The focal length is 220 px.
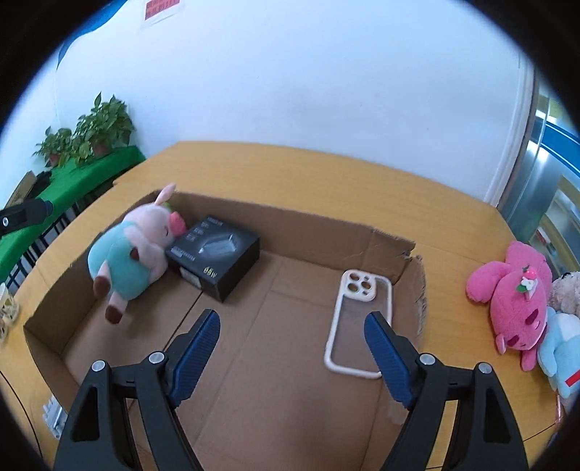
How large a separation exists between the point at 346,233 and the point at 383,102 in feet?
1.814

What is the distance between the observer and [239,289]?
29.6 centimetres

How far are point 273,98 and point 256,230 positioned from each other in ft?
1.905

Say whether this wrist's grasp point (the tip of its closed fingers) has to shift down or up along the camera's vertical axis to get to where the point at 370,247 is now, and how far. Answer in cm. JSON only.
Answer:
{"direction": "up", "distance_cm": 4.2}

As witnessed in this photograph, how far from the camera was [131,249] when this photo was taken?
22.9 centimetres

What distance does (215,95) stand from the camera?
2.173ft

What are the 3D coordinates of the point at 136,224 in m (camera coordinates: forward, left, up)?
(0.247, 0.208, 0.036)

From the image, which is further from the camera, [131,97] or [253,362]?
[131,97]

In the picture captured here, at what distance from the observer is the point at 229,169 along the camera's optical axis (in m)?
0.597

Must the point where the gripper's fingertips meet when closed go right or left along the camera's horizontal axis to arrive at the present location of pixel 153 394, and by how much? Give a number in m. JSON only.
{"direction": "left", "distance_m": 0.045}

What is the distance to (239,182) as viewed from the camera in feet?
1.746

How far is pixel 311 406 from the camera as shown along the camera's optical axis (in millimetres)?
190

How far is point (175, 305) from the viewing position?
0.268 meters

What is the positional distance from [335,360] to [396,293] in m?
0.132

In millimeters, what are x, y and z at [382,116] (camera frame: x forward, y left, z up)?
(577, -291, 432)

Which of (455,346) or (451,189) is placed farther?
(451,189)

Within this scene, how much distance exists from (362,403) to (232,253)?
0.790 ft

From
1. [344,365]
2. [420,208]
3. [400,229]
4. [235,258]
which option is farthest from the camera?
[420,208]

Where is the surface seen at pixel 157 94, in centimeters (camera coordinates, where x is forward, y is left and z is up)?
(68.2, 60.4, 71.0)

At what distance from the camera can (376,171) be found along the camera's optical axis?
0.636 m

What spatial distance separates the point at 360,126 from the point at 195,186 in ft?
1.774

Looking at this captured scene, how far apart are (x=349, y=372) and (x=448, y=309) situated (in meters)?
0.206

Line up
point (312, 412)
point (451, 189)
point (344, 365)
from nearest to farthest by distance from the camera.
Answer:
1. point (312, 412)
2. point (344, 365)
3. point (451, 189)

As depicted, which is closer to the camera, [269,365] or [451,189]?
[269,365]

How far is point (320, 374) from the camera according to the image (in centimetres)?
21.7

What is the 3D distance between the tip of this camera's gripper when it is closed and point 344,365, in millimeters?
139

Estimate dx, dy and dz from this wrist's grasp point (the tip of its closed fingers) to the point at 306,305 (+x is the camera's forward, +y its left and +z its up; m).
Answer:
(0.153, -0.018, -0.033)
